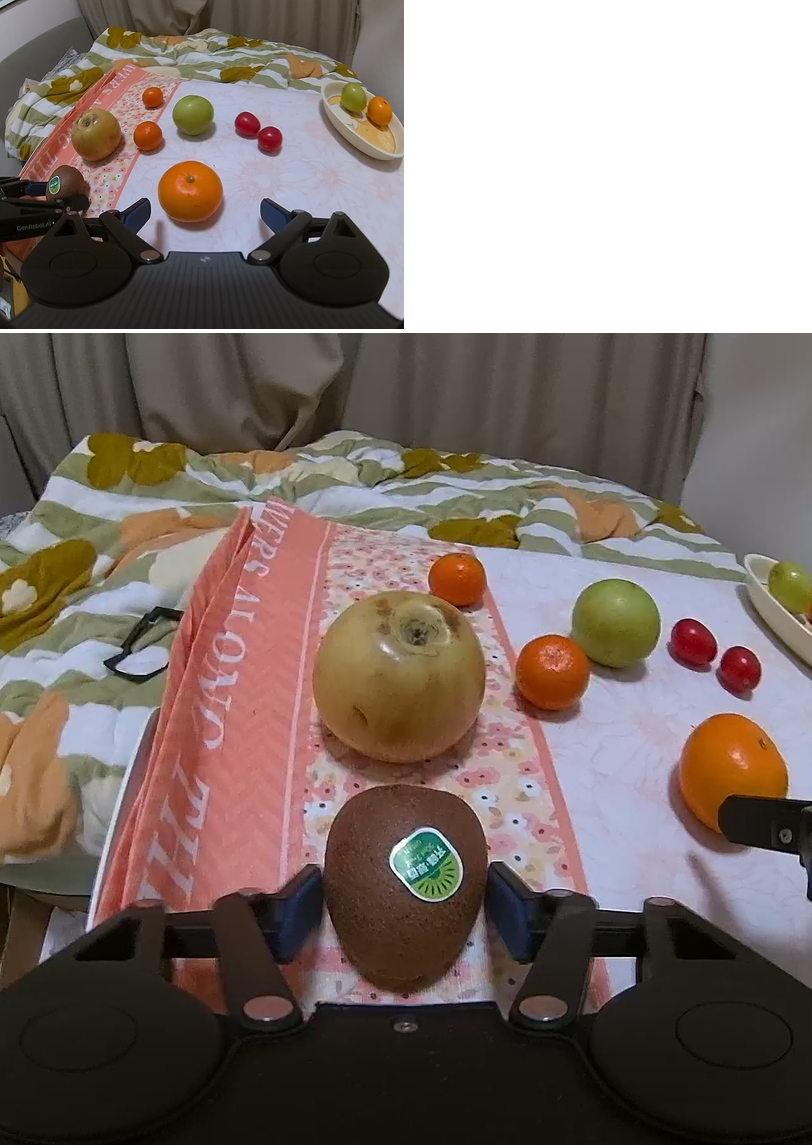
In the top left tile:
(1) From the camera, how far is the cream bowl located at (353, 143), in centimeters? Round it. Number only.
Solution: 21
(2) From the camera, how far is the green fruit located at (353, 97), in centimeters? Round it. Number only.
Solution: 24
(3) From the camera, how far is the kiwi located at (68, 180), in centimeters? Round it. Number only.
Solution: 17
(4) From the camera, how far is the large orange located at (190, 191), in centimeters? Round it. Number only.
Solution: 15
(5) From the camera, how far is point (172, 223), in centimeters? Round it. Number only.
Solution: 18
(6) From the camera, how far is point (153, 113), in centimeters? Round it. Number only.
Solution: 29
